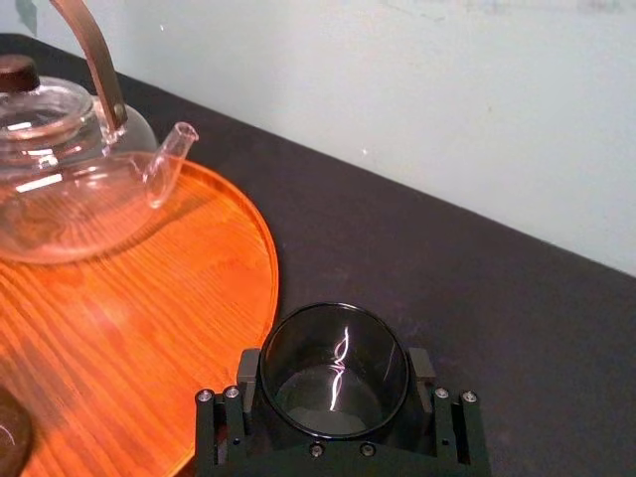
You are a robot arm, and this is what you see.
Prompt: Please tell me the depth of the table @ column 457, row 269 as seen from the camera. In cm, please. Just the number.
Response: 29.9

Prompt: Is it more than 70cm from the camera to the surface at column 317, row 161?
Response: No.

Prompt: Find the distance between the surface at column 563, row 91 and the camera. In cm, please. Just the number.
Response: 27.2

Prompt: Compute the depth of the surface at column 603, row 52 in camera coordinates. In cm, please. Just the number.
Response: 24.9

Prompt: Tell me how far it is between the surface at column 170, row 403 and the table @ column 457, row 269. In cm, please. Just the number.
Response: 21.7

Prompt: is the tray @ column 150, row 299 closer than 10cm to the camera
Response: No.

